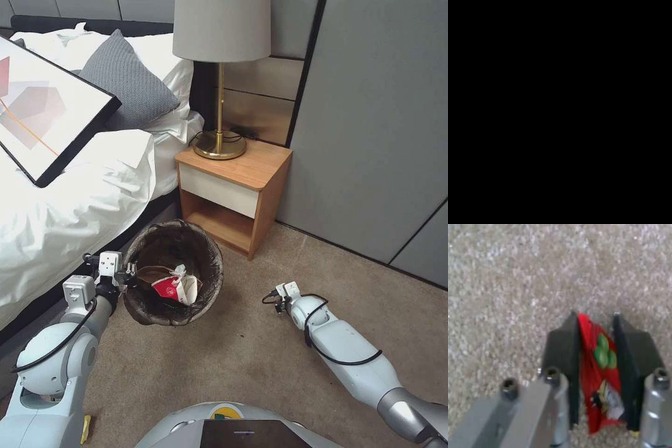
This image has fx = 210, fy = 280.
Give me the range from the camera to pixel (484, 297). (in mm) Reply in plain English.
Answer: 119 mm.
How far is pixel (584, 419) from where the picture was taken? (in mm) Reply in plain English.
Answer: Roughly 123 mm from the viewpoint.
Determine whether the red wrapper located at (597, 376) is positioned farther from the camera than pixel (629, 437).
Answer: nope
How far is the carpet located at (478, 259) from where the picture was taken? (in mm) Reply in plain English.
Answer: It's 119 mm away.
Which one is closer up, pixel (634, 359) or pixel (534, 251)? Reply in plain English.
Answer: Pixel (634, 359), I think.
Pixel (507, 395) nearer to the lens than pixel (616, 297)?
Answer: yep
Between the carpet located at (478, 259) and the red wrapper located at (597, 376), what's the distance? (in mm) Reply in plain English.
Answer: Roughly 79 mm.
